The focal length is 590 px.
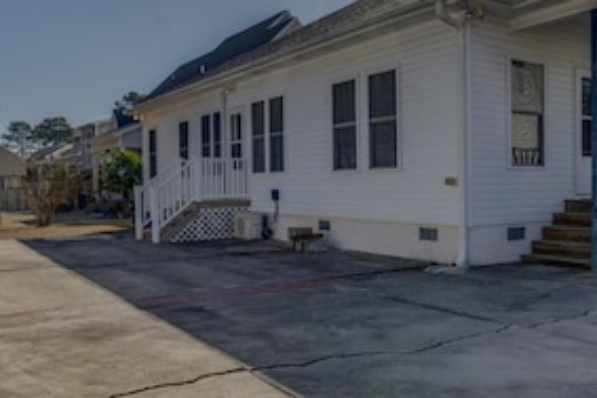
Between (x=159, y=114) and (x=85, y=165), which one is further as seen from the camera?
(x=85, y=165)

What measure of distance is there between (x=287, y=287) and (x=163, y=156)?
12802 mm

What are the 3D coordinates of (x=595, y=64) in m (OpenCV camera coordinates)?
(4.16, -1.89, 7.75)

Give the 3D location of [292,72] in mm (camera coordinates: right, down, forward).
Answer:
(-73, -2674, 12524)

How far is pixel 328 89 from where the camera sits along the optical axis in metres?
11.5

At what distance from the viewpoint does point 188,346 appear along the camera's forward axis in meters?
5.02

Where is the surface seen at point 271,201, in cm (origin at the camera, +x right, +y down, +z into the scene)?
(-54, 3, 1353)

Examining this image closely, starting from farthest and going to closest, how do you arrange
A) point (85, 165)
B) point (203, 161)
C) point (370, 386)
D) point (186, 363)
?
point (85, 165)
point (203, 161)
point (186, 363)
point (370, 386)

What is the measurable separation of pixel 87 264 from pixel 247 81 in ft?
18.9

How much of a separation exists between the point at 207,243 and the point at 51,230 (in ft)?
24.4

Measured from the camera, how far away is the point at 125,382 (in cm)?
415

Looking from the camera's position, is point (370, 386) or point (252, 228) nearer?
point (370, 386)

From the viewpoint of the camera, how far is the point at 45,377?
4.36 metres

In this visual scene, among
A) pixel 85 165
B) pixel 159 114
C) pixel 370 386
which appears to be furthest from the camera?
pixel 85 165

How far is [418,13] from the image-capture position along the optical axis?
29.0 feet

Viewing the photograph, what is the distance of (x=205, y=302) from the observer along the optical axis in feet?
22.6

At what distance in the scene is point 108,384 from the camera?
4127 mm

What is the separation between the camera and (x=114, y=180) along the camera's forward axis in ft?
76.8

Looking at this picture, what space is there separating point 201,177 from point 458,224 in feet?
24.3

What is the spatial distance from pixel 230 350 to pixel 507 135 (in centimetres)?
592

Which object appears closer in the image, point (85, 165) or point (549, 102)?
point (549, 102)

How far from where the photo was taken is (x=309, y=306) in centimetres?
642

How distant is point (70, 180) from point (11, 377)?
23.5 meters
